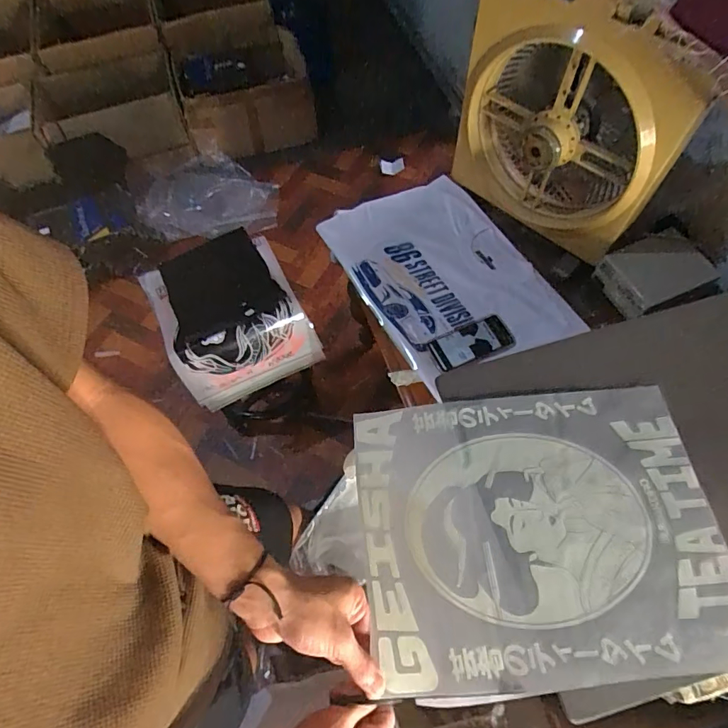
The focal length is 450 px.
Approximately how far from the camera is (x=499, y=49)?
2.563 ft

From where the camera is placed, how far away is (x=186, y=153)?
81.76 inches

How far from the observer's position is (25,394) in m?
0.261

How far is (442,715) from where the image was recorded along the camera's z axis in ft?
2.334

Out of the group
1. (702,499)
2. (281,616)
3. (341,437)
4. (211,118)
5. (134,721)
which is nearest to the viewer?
(134,721)

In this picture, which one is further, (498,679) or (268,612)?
(498,679)

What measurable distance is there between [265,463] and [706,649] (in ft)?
4.040

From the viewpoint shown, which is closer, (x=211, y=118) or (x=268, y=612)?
(x=268, y=612)

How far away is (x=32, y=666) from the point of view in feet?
0.892

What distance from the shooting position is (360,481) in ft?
1.762

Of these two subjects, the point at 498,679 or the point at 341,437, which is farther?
the point at 341,437

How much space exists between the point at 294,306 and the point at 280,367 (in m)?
0.172

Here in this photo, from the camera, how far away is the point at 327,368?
1.545 meters

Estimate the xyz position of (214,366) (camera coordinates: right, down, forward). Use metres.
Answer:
(-0.351, 0.006, 1.053)

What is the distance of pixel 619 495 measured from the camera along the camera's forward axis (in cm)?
51.0

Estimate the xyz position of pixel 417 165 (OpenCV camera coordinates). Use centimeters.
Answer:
(23.3, -86.6, 195.8)

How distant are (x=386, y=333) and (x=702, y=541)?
58.8 cm

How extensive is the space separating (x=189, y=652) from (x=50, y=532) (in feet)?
0.662

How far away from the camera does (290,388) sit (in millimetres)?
1536

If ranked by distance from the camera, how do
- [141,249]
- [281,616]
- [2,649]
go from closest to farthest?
1. [2,649]
2. [281,616]
3. [141,249]

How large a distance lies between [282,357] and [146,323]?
0.903 m

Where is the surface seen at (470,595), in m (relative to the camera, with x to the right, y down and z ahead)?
(0.112, 0.244, 0.474)

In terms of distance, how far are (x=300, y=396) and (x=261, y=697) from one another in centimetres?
83.3
